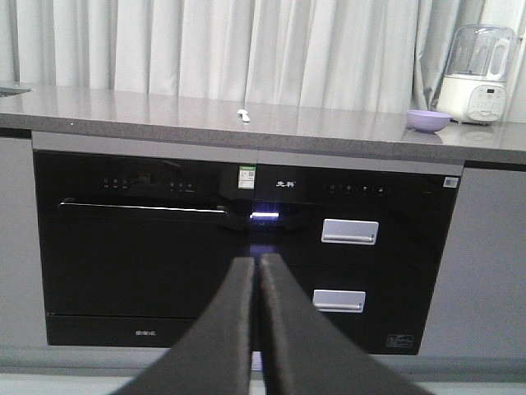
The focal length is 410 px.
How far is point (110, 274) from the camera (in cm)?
117.7
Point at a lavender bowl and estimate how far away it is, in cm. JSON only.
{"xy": [424, 121], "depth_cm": 124.7}
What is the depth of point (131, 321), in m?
1.237
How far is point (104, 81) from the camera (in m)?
1.640
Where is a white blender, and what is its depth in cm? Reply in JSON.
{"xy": [472, 96], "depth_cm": 150.2}
